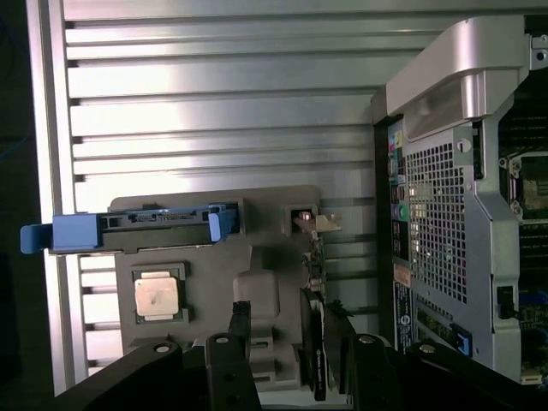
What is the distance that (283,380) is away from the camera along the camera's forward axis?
0.357m

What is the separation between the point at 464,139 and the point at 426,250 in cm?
10.2

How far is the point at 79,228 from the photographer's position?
0.642ft

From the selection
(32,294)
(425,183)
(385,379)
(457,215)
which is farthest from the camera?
(32,294)

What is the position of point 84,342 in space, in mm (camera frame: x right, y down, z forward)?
(-203, 143, 358)

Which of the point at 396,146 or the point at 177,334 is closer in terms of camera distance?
the point at 396,146

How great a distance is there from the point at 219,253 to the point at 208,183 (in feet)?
0.243

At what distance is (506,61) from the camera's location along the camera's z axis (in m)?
0.193

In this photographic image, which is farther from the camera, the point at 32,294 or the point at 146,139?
the point at 32,294

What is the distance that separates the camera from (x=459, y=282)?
232 mm

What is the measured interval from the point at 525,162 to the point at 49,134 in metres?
0.496

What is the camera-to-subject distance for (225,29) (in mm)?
352

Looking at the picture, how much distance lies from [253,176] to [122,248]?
0.181 m

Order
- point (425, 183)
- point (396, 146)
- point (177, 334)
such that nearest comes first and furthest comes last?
point (425, 183) < point (396, 146) < point (177, 334)

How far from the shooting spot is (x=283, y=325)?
0.360 meters

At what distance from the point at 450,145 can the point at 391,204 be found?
116mm

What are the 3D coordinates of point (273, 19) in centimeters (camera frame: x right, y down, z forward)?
(0.0, -20.1, 35.3)

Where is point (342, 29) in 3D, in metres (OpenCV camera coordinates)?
(0.074, -0.191, 0.355)

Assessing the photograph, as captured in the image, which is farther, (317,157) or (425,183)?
(317,157)

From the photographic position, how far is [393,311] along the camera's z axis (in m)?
0.351

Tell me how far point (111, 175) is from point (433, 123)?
31.2 cm

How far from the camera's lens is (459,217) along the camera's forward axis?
0.742 feet

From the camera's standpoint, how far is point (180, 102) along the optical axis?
1.160 ft
